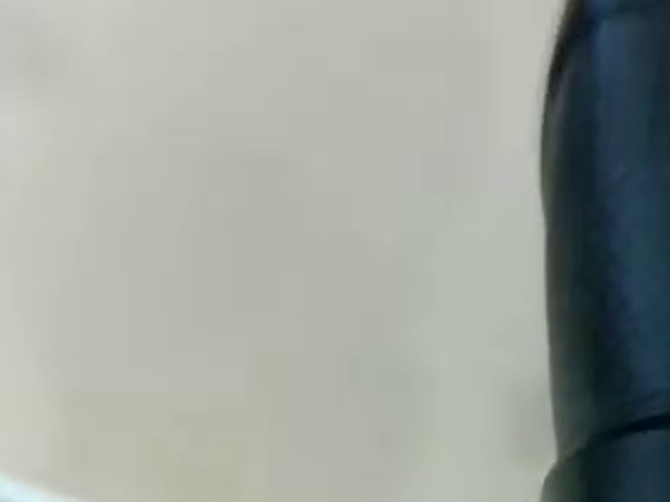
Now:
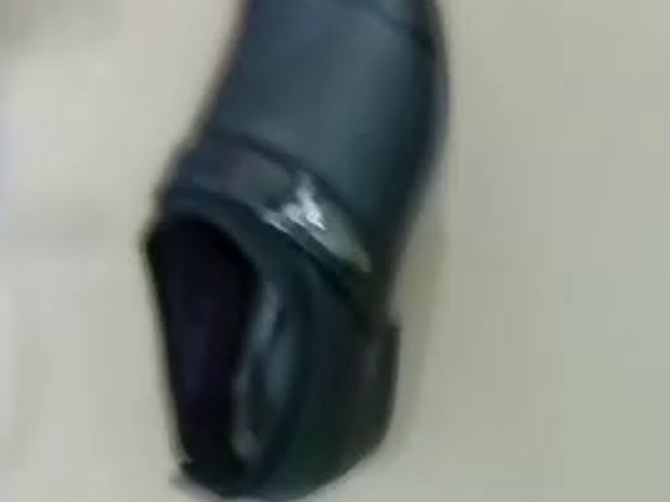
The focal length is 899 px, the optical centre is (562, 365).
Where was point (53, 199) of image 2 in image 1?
out of view
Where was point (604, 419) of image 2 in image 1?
hidden
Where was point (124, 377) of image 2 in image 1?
[21, 266]
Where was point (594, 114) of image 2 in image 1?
out of view
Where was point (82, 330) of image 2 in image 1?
out of view
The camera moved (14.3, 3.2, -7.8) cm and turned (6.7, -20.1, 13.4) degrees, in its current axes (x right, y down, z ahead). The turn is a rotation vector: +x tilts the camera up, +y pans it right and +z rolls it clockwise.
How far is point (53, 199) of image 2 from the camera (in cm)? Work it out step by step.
Match in image 1: out of view, so can't triangulate
Depth ≈ 45.1 cm
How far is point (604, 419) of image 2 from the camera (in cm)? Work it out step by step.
Match in image 1: hidden, so can't triangulate
Depth ≈ 37.4 cm
